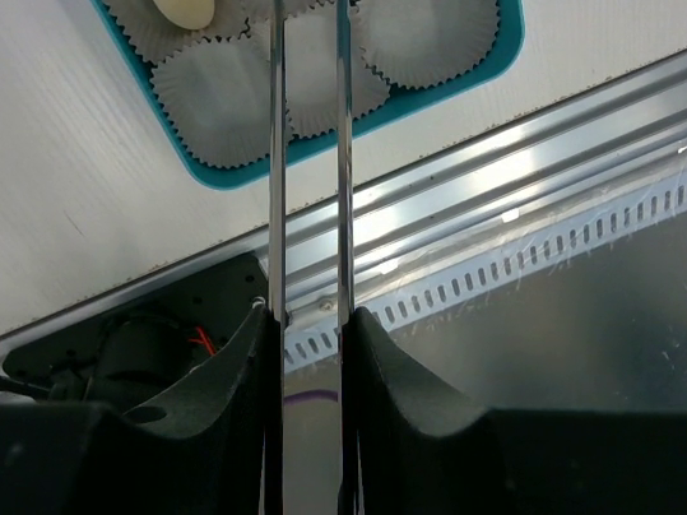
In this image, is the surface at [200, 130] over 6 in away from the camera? yes
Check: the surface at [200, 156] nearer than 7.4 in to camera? no
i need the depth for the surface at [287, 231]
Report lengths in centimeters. 34.4
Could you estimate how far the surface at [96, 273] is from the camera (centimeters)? 33.1
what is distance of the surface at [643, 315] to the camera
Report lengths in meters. 0.460
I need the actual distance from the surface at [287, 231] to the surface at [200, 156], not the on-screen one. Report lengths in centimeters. 9.0
